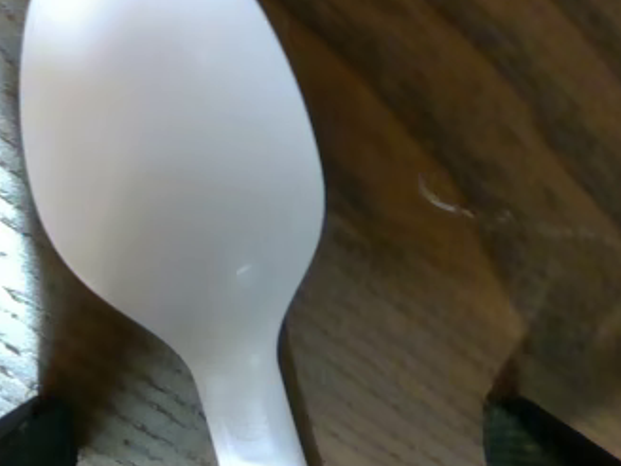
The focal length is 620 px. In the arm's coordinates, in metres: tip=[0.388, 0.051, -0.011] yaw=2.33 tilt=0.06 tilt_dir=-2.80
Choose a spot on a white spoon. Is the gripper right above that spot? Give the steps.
White spoon: at (173, 150)
Spot straight below the gripper: (265, 428)
Error right in the picture: about -0.012 m
Error up in the picture: about 0.046 m
Picture right, in the arm's axes = (cos(yaw), sin(yaw)) = (cos(2.33), sin(2.33)) = (-0.688, 0.725)
Picture up, in the arm's axes = (-sin(yaw), cos(yaw)) = (-0.725, -0.688)
Move = error right * picture right + error up * picture up = -0.012 * (-0.688, 0.725) + 0.046 * (-0.725, -0.688) = (-0.025, -0.040) m
New position = tip + move = (0.388, 0.051) + (-0.025, -0.040) = (0.363, 0.011) m
Distance to move = sqrt((-0.025)^2 + (-0.040)^2) = 0.047 m
Lined up (within 0.02 m)? 0.047 >= 0.02, so no
